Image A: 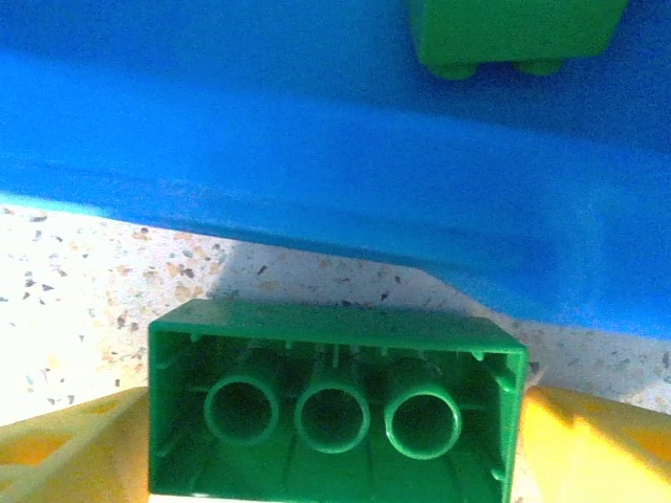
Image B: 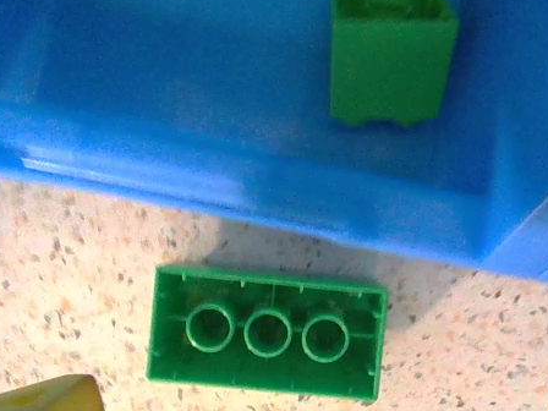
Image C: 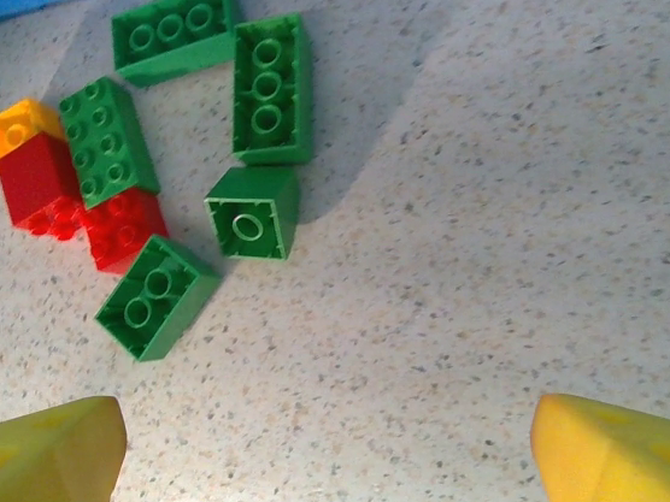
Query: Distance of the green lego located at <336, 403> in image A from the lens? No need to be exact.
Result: The depth is 8cm.
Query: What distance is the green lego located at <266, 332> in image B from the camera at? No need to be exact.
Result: It's about 14cm away.
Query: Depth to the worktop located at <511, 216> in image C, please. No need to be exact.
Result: 20cm or so.
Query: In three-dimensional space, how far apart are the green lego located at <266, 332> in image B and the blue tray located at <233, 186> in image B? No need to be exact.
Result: It comes to 6cm.
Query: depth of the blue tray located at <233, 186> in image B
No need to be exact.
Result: I'd say 10cm.
